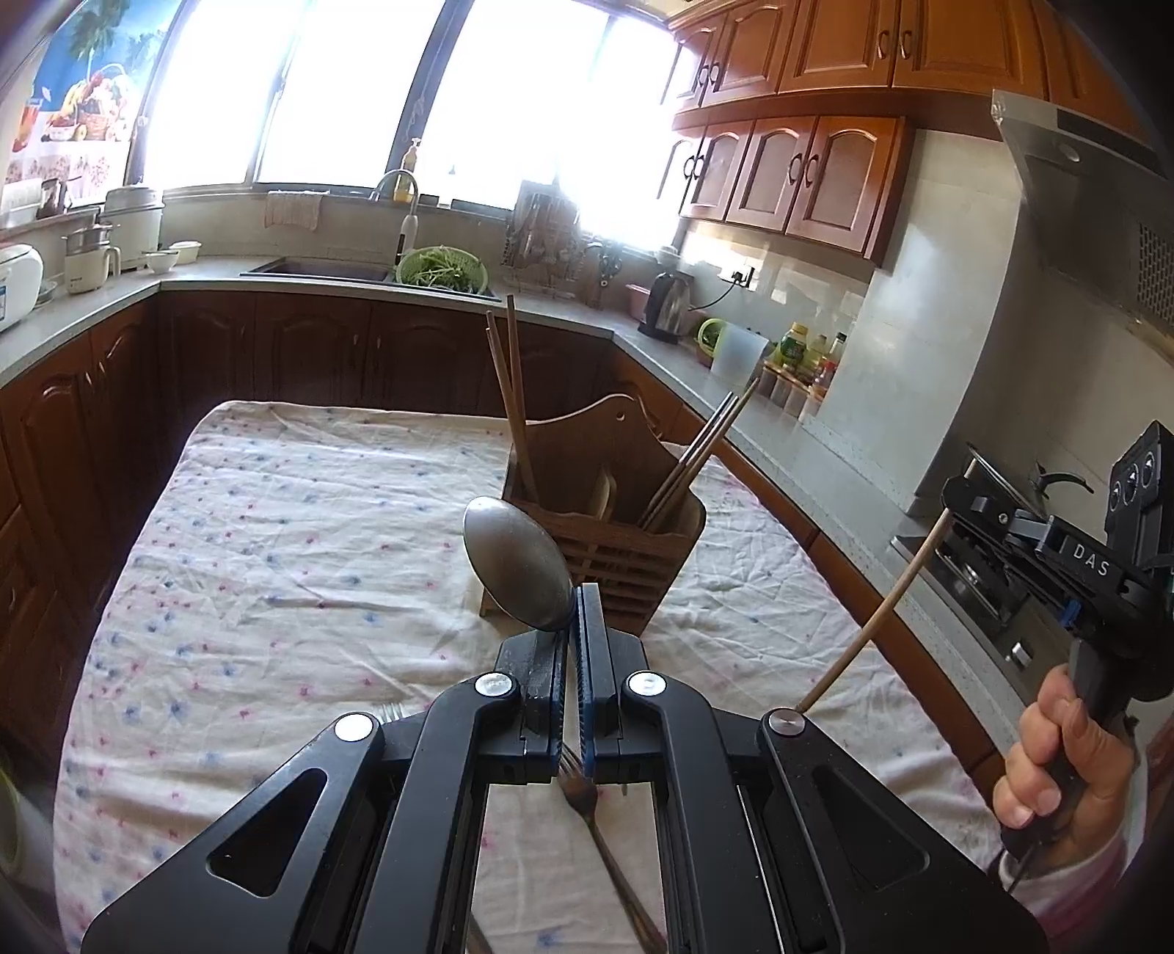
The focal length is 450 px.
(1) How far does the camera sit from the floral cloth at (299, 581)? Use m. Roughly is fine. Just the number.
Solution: 0.32
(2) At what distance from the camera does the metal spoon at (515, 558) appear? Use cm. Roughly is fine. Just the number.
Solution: 10
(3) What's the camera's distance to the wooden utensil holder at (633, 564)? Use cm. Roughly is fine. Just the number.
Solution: 33
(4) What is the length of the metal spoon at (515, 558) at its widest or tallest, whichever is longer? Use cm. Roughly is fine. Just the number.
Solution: 4
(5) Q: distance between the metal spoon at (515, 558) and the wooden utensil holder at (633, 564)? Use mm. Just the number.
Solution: 248
